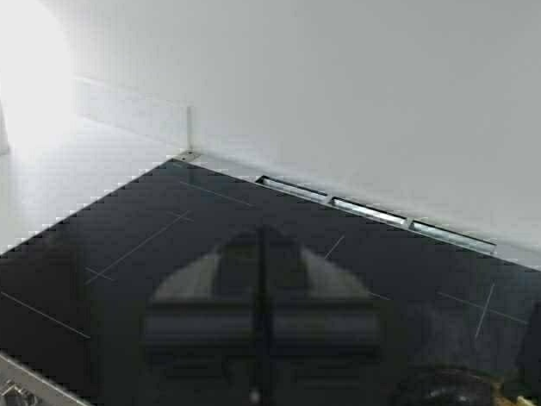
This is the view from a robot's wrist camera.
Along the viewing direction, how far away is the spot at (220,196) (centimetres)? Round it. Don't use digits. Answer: Ninety-four centimetres
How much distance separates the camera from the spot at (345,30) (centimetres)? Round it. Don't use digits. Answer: Eighty-five centimetres
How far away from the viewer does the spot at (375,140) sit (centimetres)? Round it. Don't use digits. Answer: Ninety centimetres
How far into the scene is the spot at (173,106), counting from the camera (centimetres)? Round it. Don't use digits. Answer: One hundred six centimetres
